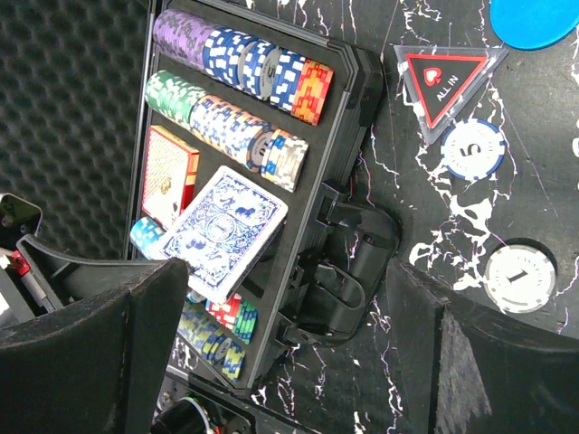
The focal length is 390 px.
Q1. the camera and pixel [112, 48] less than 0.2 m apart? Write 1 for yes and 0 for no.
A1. 0

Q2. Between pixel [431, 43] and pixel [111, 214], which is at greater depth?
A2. Pixel [111, 214]

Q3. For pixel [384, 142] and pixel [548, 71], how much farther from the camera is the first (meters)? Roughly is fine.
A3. 0.07 m

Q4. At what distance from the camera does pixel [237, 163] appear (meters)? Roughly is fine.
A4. 0.32 m

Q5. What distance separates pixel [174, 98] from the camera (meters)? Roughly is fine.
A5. 0.33 m

